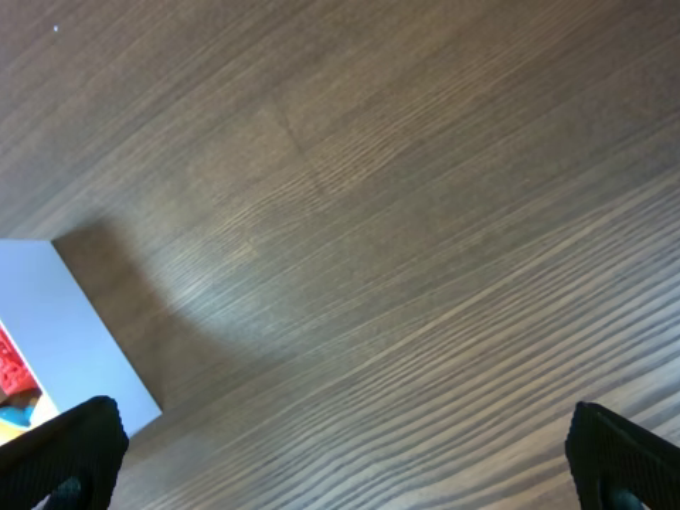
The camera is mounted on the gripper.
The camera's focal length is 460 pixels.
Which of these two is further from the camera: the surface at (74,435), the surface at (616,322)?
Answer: surface at (616,322)
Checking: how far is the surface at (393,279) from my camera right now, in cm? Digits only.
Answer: 35.4
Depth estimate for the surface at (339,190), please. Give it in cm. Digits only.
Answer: 36.3
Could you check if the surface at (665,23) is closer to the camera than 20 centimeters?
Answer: no
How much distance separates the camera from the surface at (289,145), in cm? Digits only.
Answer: 37.2
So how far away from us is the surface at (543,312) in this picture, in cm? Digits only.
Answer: 33.1
